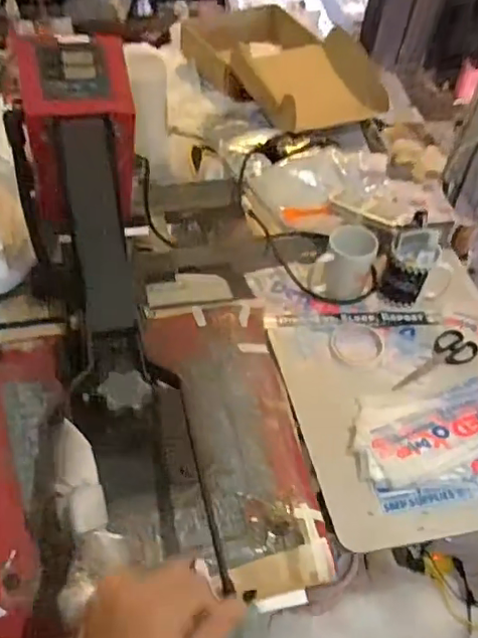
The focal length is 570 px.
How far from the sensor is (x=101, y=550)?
17.17 inches

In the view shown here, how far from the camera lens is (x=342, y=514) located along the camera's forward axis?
2.470 feet

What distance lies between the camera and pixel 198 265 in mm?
1094

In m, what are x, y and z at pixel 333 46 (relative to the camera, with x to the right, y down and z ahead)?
(0.198, -0.555, 1.433)

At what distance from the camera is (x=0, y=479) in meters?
0.58

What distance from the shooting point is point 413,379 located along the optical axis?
0.92 m

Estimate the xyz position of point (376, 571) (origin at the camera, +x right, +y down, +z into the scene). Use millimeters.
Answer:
(349, 635, 1339)

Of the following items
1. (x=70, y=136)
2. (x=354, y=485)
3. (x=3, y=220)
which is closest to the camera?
(x=70, y=136)

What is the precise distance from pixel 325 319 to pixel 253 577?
0.54 metres

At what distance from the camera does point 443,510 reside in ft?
2.52

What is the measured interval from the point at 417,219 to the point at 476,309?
7.33 inches

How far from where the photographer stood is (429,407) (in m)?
0.87

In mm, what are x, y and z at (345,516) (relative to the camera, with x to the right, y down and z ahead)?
(148, 276, 751)

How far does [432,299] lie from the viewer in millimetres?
1040

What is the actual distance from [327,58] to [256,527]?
1.17m

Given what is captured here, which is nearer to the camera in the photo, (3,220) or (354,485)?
(354,485)

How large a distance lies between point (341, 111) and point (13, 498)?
3.795 ft

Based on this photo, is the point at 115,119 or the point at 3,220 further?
the point at 3,220

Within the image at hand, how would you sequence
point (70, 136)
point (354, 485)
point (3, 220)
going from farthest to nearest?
1. point (3, 220)
2. point (354, 485)
3. point (70, 136)

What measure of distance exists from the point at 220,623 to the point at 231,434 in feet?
0.85

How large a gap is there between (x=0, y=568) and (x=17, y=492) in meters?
0.08

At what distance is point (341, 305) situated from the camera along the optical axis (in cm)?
101.5
